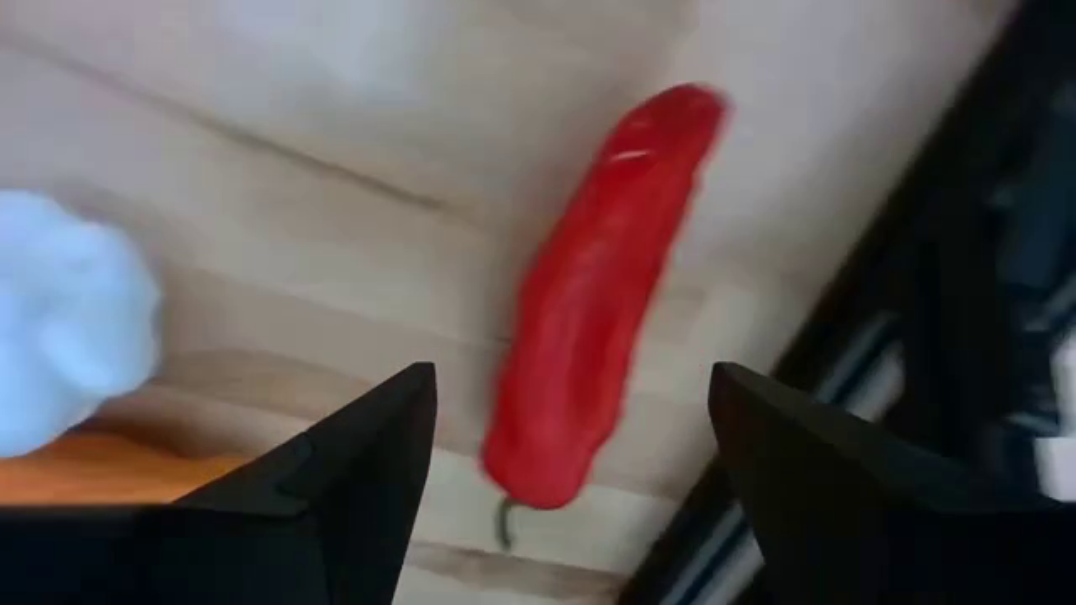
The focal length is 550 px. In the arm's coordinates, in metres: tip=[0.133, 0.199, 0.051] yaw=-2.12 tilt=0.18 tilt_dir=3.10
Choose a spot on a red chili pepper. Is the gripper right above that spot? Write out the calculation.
Red chili pepper: pixel (599, 303)
Where the gripper would land: (564, 303)
Gap right in the picture ≈ 0.009 m
Gap up in the picture ≈ 0.000 m
Picture right, in the arm's axes = (cos(yaw), sin(yaw)) = (cos(-2.12), sin(-2.12)) = (-0.522, -0.853)
Picture up, in the arm's axes = (-sin(yaw), cos(yaw)) = (0.853, -0.522)
Move = gap right · picture right + gap up · picture up = 0.009 · (-0.522, -0.853) + 0.000 · (0.853, -0.522) = (-0.005, -0.008) m
Goal = tip + move = (0.133, 0.199) + (-0.005, -0.008) = (0.128, 0.191) m
Distance to move = √((-0.005)² + (-0.008)²) = 0.009 m
Lined up (within 0.02 m)? 0.009 < 0.02, so yes
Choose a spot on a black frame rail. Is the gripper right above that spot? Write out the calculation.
Black frame rail: pixel (942, 336)
Where the gripper would land: (564, 303)
Gap right in the picture ≈ 0.101 m
Gap up in the picture ≈ -0.010 m
Picture right, in the arm's axes = (cos(yaw), sin(yaw)) = (cos(-2.12), sin(-2.12)) = (-0.522, -0.853)
Picture up, in the arm's axes = (-sin(yaw), cos(yaw)) = (0.853, -0.522)
Move = gap right · picture right + gap up · picture up = 0.101 · (-0.522, -0.853) + (-0.010) · (0.853, -0.522) = (-0.061, -0.081) m
Goal = tip + move = (0.133, 0.199) + (-0.061, -0.081) = (0.072, 0.118) m
Distance to move = √((-0.061)² + (-0.081)²) = 0.101 m
Lined up (within 0.02 m)? 0.101 ≥ 0.02, so no
